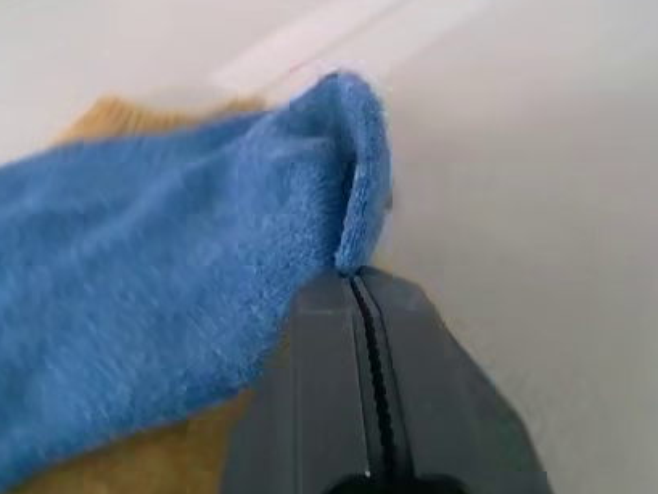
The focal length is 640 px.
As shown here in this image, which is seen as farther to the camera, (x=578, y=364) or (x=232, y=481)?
(x=578, y=364)

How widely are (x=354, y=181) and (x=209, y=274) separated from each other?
1.45 inches

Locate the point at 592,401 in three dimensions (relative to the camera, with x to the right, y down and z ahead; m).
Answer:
(0.059, 0.035, 0.146)

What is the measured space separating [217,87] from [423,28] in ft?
0.279

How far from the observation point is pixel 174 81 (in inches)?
10.41

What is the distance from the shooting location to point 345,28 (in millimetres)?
263

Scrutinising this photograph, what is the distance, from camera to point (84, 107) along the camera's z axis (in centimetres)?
26.6

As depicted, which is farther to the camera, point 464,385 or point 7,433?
point 7,433

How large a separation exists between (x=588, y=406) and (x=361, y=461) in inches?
4.06

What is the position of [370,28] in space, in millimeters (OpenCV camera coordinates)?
(17, -89, 259)

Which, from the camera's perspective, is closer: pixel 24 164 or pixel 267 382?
pixel 267 382

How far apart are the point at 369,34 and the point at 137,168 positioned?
0.119m

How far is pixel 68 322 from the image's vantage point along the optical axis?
13.4 cm

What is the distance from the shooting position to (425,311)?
0.079 metres

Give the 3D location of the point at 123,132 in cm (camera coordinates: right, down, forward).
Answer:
(-7.1, -4.0, 21.5)

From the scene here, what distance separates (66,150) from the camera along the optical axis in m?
0.203

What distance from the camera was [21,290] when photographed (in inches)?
5.75

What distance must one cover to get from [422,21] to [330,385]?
21.7cm

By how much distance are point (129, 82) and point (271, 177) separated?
0.566ft

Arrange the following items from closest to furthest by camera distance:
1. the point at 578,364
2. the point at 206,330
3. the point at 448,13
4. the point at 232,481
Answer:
the point at 232,481, the point at 206,330, the point at 578,364, the point at 448,13

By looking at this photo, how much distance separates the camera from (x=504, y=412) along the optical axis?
6.8 centimetres

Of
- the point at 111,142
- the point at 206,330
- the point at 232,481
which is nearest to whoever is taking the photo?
the point at 232,481

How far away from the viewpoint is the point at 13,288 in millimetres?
148
